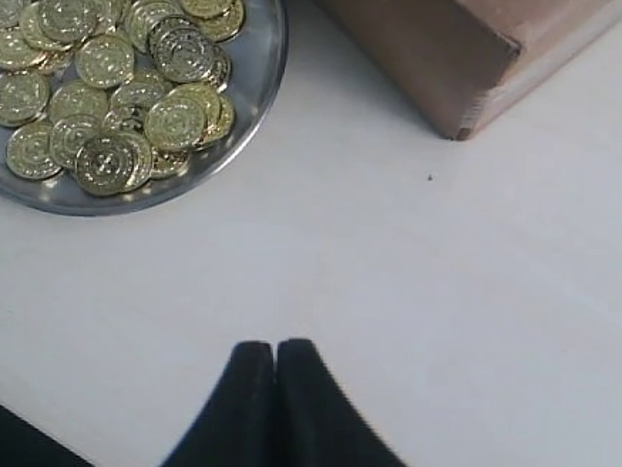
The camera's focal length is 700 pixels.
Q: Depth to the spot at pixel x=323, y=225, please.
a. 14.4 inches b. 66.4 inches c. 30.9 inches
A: a. 14.4 inches
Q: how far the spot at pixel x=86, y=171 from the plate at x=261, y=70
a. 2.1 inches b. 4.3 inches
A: b. 4.3 inches
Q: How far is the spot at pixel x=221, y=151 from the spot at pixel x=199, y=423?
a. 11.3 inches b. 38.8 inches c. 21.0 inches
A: a. 11.3 inches
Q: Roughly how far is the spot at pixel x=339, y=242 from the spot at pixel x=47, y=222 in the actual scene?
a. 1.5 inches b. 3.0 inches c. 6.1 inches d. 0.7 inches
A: c. 6.1 inches
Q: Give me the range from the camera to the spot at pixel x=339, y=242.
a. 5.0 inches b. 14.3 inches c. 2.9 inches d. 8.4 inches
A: b. 14.3 inches
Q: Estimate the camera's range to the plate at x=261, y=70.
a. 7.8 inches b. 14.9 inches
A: b. 14.9 inches
